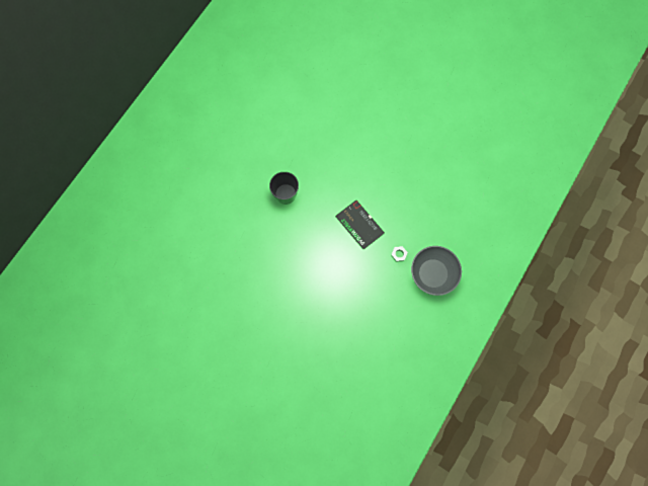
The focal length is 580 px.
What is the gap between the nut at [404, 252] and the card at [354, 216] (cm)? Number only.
3
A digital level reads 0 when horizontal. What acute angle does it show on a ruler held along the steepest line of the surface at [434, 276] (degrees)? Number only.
0
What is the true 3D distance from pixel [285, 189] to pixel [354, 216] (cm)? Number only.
14
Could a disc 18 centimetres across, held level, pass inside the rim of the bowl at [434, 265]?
nope
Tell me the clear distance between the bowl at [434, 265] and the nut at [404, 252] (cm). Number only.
2
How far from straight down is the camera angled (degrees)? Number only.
14
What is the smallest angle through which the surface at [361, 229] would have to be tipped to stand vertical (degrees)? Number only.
90
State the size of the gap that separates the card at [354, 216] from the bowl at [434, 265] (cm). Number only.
8
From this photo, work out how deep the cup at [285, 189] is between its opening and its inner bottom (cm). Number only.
5
